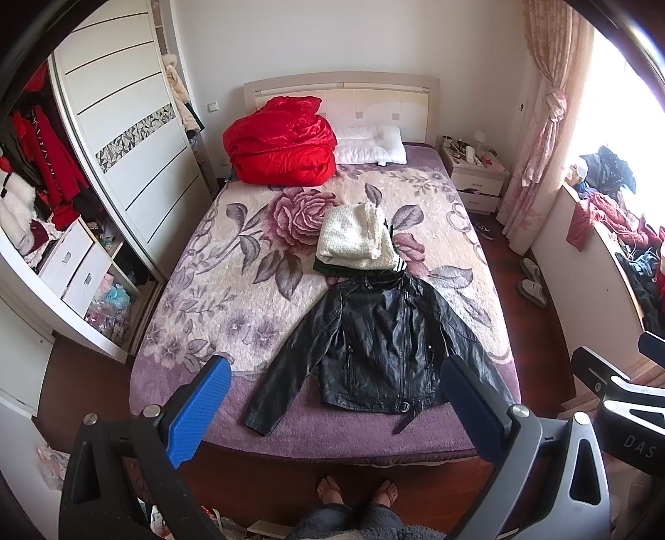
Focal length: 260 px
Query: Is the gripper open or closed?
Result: The gripper is open.
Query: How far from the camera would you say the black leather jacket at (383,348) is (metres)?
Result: 1.0
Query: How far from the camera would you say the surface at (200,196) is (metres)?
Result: 2.5
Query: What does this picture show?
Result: It shows a bedroom seen past a gripper's jaws, with clothes laid out on a bed, an open wardrobe on the left and more clothes piled by a bright window on the right.
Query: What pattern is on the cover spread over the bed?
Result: It has a pattern of large flowers and leaves.
